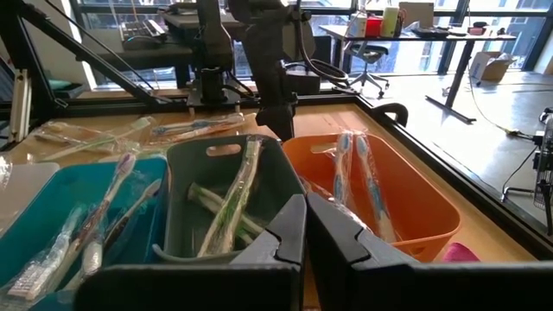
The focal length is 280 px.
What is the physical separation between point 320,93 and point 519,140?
8.766 feet

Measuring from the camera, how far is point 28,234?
0.901ft

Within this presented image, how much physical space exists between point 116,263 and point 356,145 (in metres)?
0.320

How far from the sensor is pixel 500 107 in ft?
10.258

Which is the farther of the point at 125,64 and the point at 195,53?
the point at 125,64

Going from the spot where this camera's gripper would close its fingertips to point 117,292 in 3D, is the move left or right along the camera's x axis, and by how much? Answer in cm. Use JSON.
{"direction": "left", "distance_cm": 3.1}

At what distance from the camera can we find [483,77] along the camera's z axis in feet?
11.854

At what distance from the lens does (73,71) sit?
312.7cm

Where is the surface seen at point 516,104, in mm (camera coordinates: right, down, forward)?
(2718, -575, 3190)

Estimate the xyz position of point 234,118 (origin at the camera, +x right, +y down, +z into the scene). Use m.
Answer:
(-0.106, -0.080, 0.624)

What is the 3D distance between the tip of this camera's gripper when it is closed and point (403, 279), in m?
0.071

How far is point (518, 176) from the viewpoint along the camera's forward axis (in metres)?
1.987

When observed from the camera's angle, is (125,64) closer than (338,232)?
No

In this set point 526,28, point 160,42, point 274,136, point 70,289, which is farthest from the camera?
point 526,28

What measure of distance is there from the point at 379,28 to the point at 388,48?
122.3 cm

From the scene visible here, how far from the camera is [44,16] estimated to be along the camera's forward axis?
535mm

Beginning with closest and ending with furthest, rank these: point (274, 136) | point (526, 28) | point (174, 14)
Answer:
1. point (274, 136)
2. point (174, 14)
3. point (526, 28)

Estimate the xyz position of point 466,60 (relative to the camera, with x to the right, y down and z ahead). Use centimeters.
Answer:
(187.7, -96.3, 280.7)

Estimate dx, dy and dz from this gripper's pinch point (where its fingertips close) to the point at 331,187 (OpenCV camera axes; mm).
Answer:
(62, 30, 297)

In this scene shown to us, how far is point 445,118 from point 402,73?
48.79 inches

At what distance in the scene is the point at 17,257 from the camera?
25.7 cm

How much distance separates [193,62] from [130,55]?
46.0 cm

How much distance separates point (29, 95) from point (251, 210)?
0.553 meters

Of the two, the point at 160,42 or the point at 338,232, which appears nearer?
the point at 338,232

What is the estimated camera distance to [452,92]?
302.8cm

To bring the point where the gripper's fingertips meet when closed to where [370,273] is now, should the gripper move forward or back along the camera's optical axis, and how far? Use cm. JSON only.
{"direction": "back", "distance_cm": 5.9}

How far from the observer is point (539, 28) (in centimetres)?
384.1
